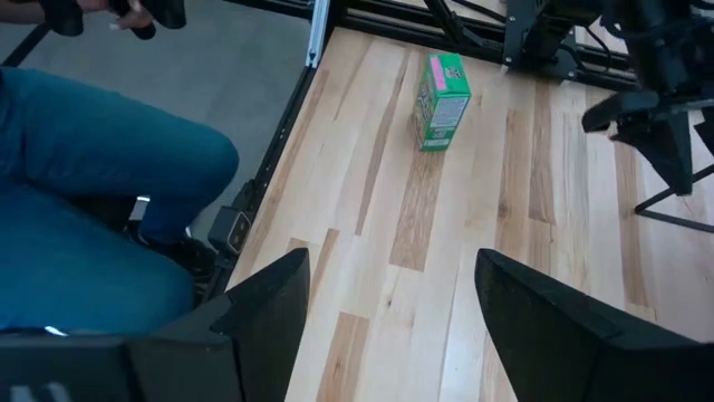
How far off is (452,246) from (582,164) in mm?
261

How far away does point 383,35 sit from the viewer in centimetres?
64.9

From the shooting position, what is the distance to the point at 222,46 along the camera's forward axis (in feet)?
5.694

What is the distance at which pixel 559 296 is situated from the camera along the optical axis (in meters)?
0.074

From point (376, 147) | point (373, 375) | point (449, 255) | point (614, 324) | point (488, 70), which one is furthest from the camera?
point (488, 70)

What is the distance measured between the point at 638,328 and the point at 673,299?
56.0cm

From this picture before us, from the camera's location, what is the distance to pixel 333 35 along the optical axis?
64.3 cm

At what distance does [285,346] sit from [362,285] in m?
0.379

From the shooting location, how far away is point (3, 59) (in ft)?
5.300

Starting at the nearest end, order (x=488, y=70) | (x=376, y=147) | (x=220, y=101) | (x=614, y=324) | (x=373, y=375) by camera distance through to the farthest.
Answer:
1. (x=614, y=324)
2. (x=373, y=375)
3. (x=376, y=147)
4. (x=488, y=70)
5. (x=220, y=101)

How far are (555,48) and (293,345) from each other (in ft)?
2.225

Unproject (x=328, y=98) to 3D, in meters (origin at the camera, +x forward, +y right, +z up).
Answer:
(0.581, -0.053, 0.169)

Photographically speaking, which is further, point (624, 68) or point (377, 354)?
point (624, 68)

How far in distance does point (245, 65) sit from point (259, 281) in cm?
181.4

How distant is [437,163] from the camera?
54.3 centimetres

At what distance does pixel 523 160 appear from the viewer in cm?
55.6

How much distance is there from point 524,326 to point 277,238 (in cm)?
42.1

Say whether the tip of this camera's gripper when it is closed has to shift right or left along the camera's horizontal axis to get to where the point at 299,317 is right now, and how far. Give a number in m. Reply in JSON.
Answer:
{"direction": "left", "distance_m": 0.027}

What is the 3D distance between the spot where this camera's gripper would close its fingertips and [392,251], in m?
0.373

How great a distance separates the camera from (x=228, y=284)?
445 mm

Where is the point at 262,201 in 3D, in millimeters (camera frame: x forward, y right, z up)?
(497, -135, 4)

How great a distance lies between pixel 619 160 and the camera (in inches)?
22.31

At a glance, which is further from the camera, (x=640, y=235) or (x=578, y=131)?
(x=578, y=131)

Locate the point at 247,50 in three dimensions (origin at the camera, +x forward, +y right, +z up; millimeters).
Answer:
(1725, -547, 734)

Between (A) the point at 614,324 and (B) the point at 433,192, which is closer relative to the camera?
(A) the point at 614,324

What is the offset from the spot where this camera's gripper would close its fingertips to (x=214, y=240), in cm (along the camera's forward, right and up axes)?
(30.5, -17.9, -2.3)

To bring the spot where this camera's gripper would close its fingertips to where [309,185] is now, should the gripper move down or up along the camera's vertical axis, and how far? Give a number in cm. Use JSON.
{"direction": "up", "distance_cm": 4.4}
